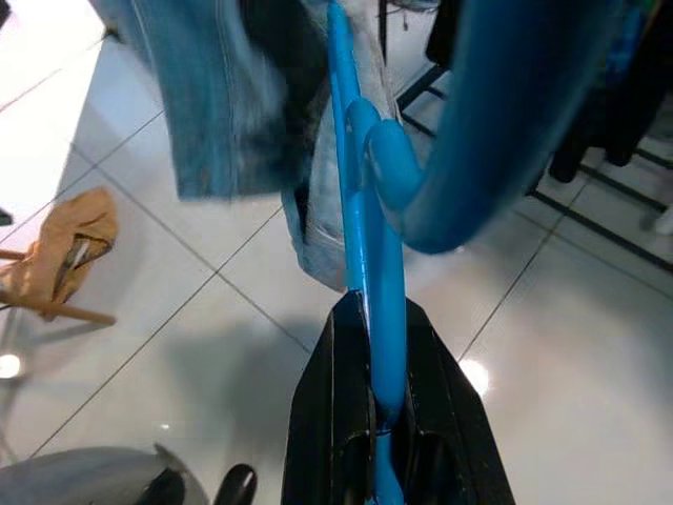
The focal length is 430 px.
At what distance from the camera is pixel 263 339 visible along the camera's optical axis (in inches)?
35.99

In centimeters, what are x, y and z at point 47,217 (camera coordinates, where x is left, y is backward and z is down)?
(76.2, -111.5, -8.0)

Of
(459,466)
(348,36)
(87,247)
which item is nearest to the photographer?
(459,466)

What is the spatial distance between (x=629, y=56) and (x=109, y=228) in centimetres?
112.6

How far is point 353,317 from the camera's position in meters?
0.083

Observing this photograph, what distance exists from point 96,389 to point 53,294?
0.889 feet

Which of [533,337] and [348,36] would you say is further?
[533,337]

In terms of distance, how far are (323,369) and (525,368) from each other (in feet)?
2.865

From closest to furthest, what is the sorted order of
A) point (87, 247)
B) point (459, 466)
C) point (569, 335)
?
point (459, 466) < point (569, 335) < point (87, 247)

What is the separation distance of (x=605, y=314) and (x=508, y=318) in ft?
0.627

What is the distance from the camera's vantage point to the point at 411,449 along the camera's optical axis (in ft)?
0.216

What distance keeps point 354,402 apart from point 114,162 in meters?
1.307

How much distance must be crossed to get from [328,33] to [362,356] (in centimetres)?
12.4

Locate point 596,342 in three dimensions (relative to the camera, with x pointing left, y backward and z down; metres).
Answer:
(-0.517, -0.837, 0.189)

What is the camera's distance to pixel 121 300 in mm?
1000

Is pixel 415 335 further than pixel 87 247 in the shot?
No

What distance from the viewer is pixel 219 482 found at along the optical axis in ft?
2.666

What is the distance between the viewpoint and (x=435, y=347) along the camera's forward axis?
0.079 m

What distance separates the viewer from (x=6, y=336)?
1002 millimetres

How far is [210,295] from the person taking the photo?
97.6cm

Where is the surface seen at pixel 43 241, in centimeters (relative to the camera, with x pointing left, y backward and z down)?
(75.2, -108.3, -1.5)

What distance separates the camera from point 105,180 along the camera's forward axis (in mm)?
1161
